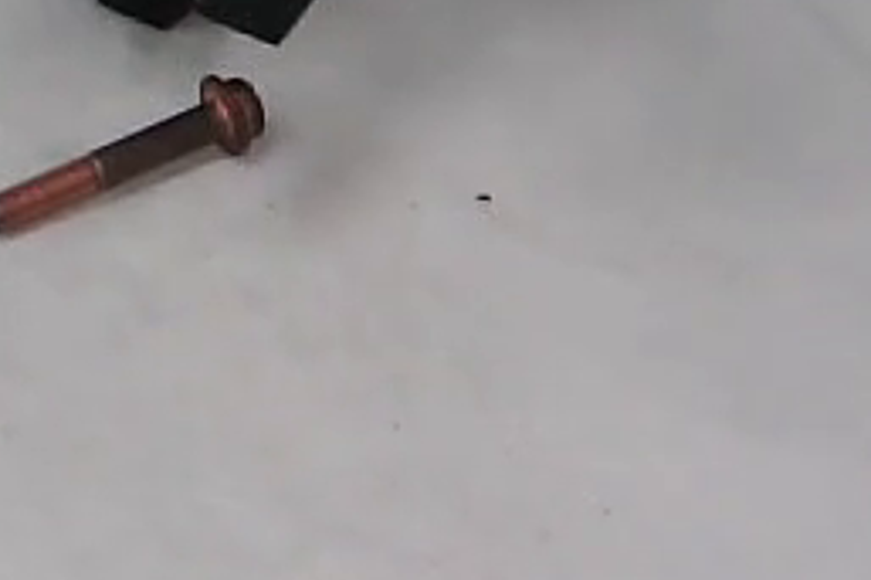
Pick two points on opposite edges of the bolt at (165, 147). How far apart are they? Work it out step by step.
Real size: about 7.4 cm
Edges: (3, 235), (259, 97)
Size in the image = sqrt((259 - 3)^2 + (235 - 97)^2) = 291 px
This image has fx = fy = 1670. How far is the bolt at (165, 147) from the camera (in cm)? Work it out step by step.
Distance from the camera = focal length * real size / size in the image = 1670 * 7.4 / 291 = 42.5 cm
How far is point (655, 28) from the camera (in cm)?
50.0
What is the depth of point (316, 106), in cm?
45.6
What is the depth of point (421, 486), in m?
0.412
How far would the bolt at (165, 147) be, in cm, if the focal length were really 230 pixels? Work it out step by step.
Distance from the camera = focal length * real size / size in the image = 230 * 7.4 / 291 = 5.8 cm
